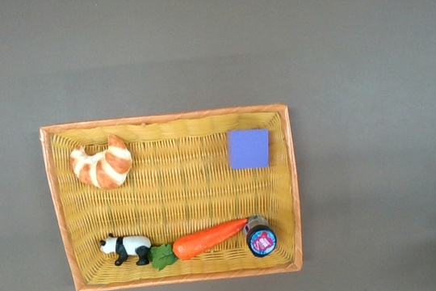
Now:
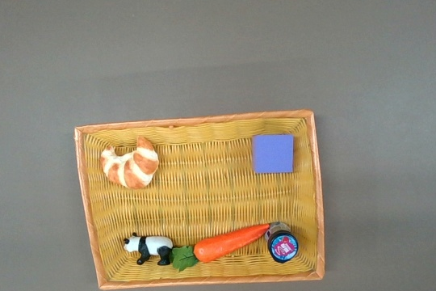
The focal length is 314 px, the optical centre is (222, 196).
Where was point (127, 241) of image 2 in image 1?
[103, 242]
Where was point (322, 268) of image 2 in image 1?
[300, 259]
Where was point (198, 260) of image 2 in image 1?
[177, 258]
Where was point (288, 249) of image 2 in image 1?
[267, 243]
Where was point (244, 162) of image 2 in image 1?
[219, 158]
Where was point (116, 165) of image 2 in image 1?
[87, 165]
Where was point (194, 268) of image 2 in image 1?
[173, 266]
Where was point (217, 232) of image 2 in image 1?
[195, 228]
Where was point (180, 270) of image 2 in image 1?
[160, 269]
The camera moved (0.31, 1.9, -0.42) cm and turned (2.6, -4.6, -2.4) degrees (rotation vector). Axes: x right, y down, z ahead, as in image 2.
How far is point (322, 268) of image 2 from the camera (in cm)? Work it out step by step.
Same point in image 1: (300, 259)
Lens distortion: small
With the camera's turn undone = (300, 259) rotated by (-2.6, 4.6, 2.4) degrees = (325, 280)
Disparity in y = 280 - 268 = 12 px
Pixels from centre = 280 - 196 = 84 px
Depth = (focal length * move down - pixels from centre * move ahead) / disparity = (314 * 1.9 - 84 * (-0.42)) / 12 = (596.6 - (-35.28)) / 12 = 631.88 / 12 = 52.7 cm
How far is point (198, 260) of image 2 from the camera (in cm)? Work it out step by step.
Same point in image 1: (177, 258)
Lens distortion: small
With the camera's turn undone = (177, 258) rotated by (-2.6, 4.6, 2.4) degrees = (199, 271)
Disparity in y = 271 - 260 = 11 px
Pixels from centre = 271 - 196 = 75 px
Depth = (focal length * move down - pixels from centre * move ahead) / disparity = (314 * 1.9 - 75 * (-0.42)) / 11 = (596.6 - (-31.5)) / 11 = 628.1 / 11 = 57.1 cm
